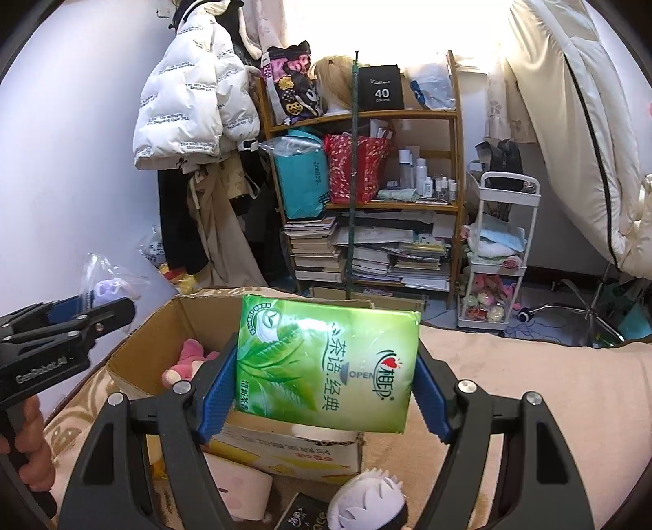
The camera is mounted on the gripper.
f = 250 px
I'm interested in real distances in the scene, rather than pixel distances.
pixel (373, 122) to pixel (199, 333) straight line - 30.5 inches.
pixel (229, 316) vs pixel (373, 122) closest - Pixel (229, 316).
camera depth of pixel (410, 109) - 25.5 inches.
